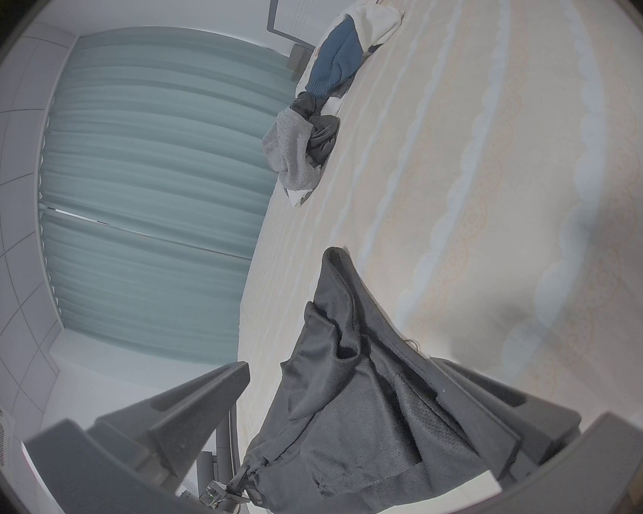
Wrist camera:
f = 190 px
### i need the depth for point column 404, row 96
Reply in plain English.
Point column 404, row 96 sits about 181 millimeters away.

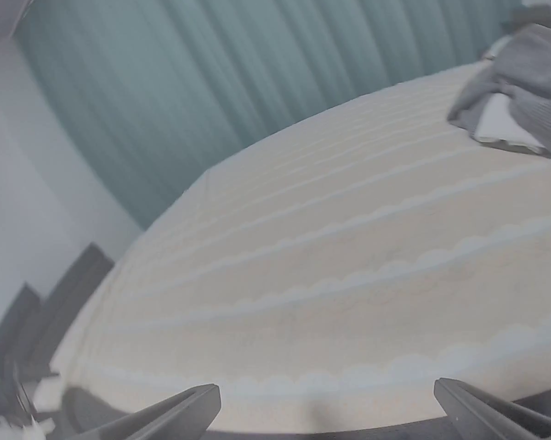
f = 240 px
### i need the depth for point column 167, row 225
Reply in plain English.
Point column 167, row 225 sits about 795 millimeters away.

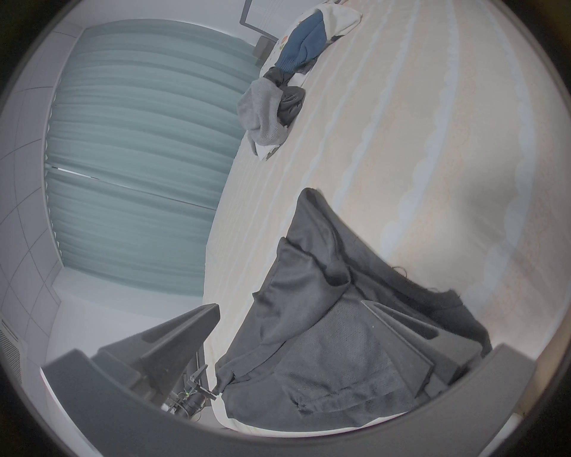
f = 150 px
### i need the depth for point column 178, row 234
Reply in plain English.
Point column 178, row 234 sits about 1609 millimeters away.

